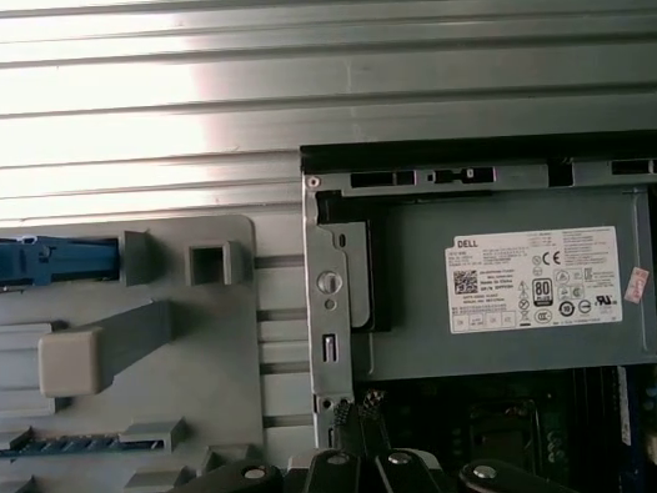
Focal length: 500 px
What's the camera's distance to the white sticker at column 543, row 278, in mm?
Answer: 216mm
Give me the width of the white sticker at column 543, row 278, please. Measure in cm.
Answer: 4.1cm
